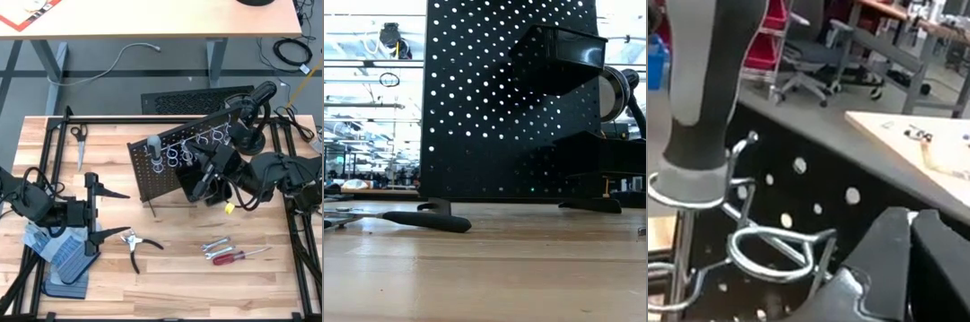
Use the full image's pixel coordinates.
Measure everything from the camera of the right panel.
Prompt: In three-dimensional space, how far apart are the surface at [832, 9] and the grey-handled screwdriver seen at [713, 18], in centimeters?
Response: About 411.4 cm

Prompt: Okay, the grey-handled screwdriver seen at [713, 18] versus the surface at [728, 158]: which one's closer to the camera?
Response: The grey-handled screwdriver seen at [713, 18]

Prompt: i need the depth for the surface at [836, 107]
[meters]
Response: About 3.923 m

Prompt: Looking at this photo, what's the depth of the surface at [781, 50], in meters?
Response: About 3.696 m

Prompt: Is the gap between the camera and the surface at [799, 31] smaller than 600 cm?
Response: Yes

